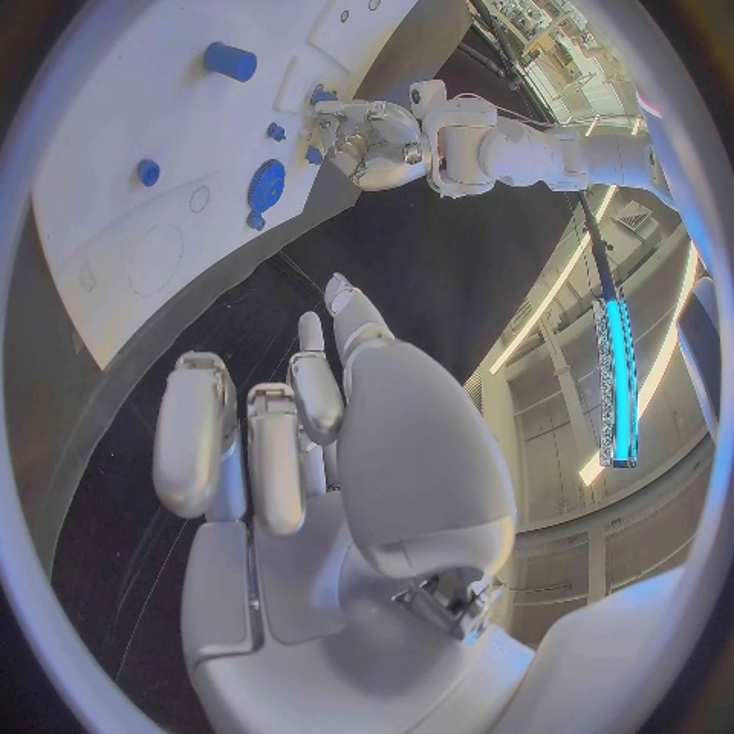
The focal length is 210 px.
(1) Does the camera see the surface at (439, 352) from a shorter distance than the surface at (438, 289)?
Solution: No.
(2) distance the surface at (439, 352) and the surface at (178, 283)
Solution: 1.264 m.
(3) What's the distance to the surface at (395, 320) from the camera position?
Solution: 1.139 m.
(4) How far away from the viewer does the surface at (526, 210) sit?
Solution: 0.800 m.
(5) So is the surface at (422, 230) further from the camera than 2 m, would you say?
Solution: No.
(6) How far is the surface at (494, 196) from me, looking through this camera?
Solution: 0.789 m.
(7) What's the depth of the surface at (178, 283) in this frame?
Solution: 0.177 m.
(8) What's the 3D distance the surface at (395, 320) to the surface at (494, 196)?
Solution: 0.782 m.
